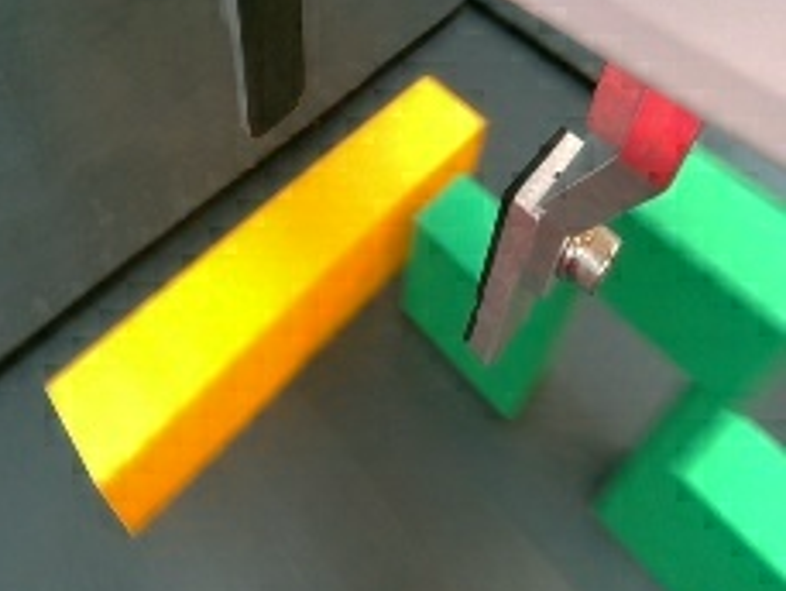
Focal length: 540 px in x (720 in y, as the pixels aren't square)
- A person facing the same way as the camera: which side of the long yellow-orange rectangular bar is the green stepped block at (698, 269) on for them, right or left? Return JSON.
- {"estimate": "right"}
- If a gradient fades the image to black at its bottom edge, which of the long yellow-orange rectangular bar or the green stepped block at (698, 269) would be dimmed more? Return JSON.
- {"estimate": "the long yellow-orange rectangular bar"}
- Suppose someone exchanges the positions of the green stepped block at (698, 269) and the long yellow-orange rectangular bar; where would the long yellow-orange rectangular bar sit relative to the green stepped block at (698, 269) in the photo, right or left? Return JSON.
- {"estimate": "right"}
